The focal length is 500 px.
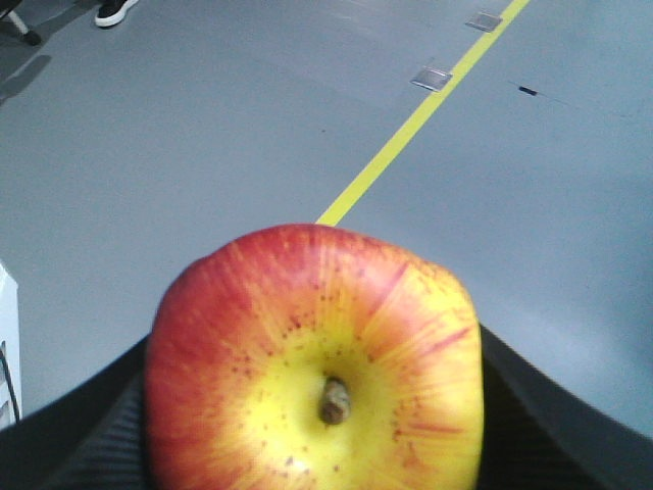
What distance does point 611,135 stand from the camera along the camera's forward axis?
1.694 metres

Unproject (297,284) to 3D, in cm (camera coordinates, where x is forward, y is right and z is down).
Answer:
(9.3, -0.6, 1.0)

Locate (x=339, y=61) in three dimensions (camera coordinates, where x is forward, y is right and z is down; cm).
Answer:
(199.7, 4.8, -66.1)

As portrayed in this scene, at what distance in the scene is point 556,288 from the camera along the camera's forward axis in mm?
1350

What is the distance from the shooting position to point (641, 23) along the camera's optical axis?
81.88 inches

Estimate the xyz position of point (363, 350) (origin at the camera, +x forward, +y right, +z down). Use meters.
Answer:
(0.093, 0.007, 0.023)

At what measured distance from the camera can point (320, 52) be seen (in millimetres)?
2040

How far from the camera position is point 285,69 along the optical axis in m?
1.978

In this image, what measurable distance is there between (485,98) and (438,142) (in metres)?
0.296

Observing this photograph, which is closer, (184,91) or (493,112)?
(493,112)

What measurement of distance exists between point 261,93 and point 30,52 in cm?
103.6

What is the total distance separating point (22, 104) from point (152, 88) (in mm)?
482

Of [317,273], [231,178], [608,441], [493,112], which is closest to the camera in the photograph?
[608,441]

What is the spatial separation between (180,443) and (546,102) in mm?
1958

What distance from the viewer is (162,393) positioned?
0.089m

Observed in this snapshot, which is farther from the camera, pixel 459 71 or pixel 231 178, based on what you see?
pixel 459 71

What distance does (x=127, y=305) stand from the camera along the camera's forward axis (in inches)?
54.12

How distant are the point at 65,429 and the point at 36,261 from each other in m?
1.616

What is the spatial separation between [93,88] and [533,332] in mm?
1762

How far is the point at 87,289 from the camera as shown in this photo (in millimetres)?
1411

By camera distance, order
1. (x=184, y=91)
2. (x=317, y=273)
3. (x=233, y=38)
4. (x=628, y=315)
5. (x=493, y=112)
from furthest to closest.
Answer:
(x=233, y=38)
(x=184, y=91)
(x=493, y=112)
(x=628, y=315)
(x=317, y=273)

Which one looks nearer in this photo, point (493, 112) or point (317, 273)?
point (317, 273)

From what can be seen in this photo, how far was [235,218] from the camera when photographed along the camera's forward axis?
153.7 cm
